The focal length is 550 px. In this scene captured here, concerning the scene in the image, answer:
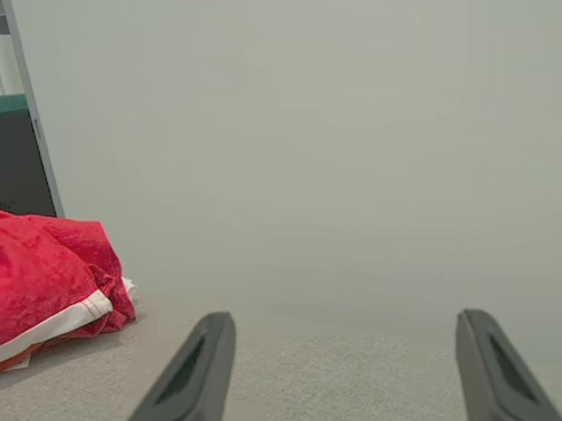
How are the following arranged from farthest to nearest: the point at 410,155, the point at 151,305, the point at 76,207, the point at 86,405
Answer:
the point at 76,207
the point at 410,155
the point at 151,305
the point at 86,405

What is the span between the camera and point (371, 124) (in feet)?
2.30

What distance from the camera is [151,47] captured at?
86.5 centimetres

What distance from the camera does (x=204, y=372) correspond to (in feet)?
0.29

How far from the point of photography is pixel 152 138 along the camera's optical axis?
0.91 metres

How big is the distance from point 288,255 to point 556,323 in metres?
0.39

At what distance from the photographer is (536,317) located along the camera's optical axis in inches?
25.02

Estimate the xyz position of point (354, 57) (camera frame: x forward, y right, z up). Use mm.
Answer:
(693, 91, 187)

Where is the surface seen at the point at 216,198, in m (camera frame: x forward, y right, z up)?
(0.869, -0.097, 0.017)

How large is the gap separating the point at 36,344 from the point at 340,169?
1.427 feet

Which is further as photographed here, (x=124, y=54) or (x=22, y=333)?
(x=124, y=54)

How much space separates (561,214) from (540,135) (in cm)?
9.2

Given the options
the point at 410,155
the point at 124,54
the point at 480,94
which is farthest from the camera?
the point at 124,54

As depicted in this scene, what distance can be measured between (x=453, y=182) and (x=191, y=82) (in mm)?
411

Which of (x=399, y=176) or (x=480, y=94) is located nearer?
(x=480, y=94)

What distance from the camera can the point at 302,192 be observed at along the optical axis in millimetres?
780

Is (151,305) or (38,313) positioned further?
(151,305)

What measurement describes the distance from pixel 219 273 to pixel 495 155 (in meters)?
0.48

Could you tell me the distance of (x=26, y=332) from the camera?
0.42m

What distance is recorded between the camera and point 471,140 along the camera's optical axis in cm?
63.6

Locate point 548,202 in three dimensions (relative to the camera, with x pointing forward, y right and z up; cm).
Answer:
(60.2, 30.4, 1.1)

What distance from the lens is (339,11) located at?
691 millimetres

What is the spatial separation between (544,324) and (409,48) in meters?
0.37
